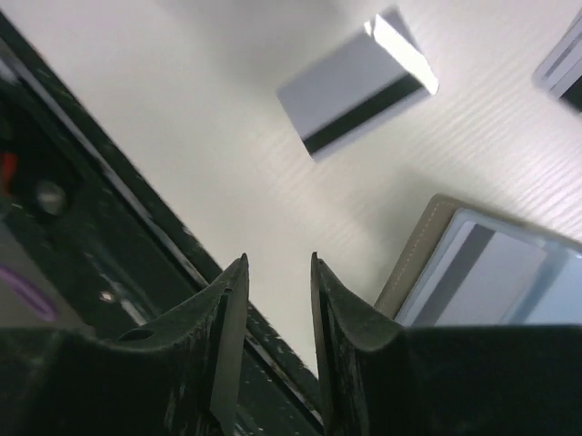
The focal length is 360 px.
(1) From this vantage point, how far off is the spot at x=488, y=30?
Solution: 18.6cm
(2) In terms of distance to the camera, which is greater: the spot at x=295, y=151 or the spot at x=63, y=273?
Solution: the spot at x=63, y=273
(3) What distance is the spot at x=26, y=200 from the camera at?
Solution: 32.7cm
